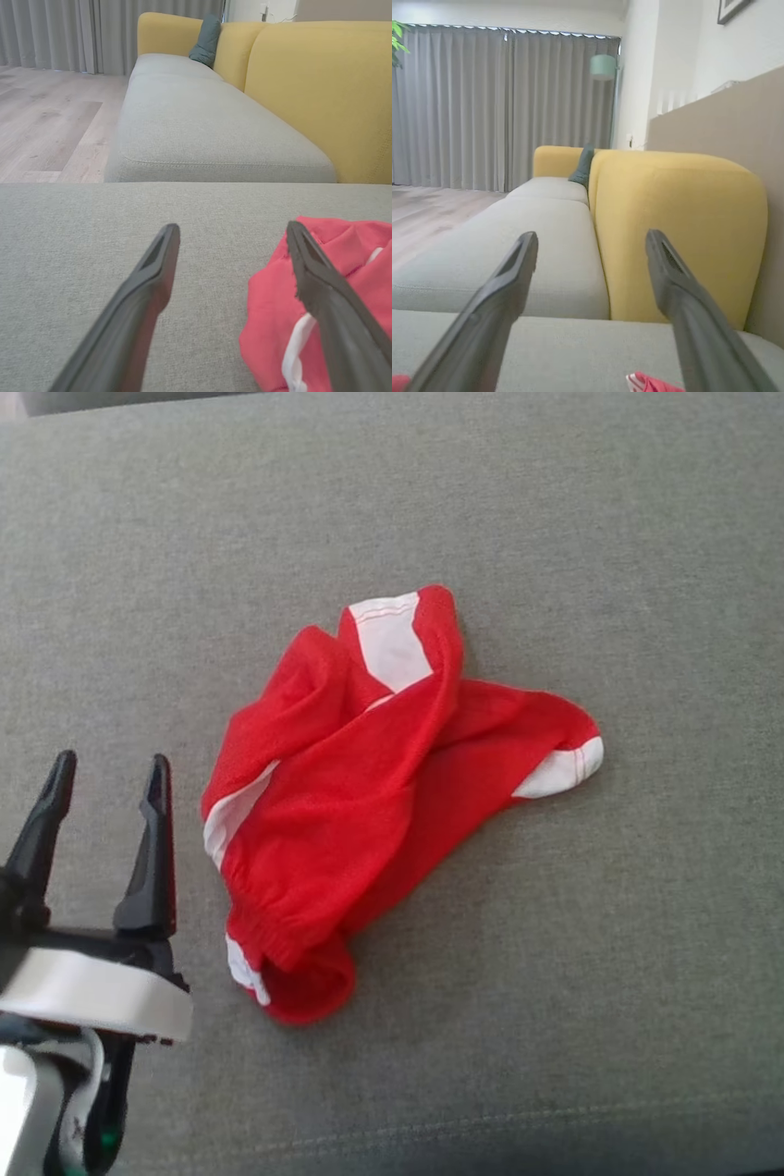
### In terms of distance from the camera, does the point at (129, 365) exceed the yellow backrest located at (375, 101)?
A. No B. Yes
A

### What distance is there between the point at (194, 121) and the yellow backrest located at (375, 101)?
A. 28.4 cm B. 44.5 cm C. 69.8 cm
B

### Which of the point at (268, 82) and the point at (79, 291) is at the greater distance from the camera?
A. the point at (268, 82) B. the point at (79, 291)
A

